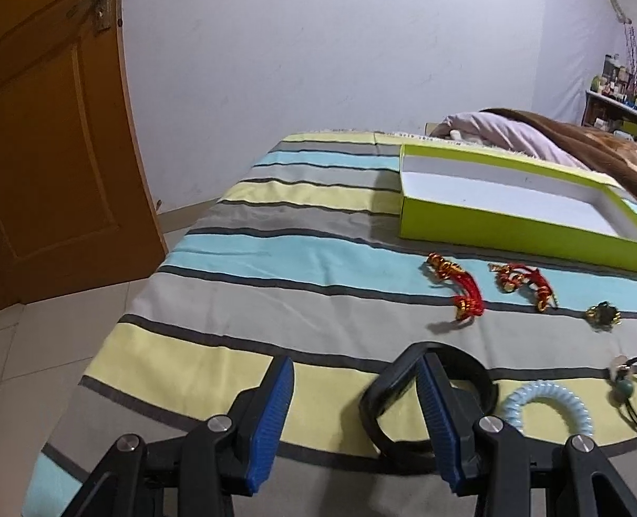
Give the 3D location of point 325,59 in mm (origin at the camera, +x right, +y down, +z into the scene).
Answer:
(7, -779, 1092)

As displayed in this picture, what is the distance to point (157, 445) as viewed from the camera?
7.0 centimetres

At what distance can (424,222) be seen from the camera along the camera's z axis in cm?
22.7

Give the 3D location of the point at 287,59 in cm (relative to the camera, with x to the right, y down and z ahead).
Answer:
(-13.6, -75.4, 105.3)

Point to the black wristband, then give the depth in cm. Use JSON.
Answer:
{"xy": [395, 395], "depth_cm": 13.6}

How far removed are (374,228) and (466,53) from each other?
59.13 inches

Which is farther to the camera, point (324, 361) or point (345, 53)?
point (345, 53)

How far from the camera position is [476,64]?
1244 mm

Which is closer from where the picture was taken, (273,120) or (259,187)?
(259,187)

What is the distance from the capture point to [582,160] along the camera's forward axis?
523 millimetres

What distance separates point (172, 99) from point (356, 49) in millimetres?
730

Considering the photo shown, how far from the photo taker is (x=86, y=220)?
839 mm

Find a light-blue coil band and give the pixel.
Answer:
(547, 409)

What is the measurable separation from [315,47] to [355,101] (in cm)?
29.0

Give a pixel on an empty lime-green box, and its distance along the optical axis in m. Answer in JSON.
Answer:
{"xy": [526, 227], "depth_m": 0.205}

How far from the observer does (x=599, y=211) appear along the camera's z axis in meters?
0.28

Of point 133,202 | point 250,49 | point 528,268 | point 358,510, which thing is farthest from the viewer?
point 250,49

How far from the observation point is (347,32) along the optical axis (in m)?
1.04

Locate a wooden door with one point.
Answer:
(17, 127)

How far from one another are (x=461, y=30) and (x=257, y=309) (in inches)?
62.80

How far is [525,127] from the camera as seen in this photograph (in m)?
0.59
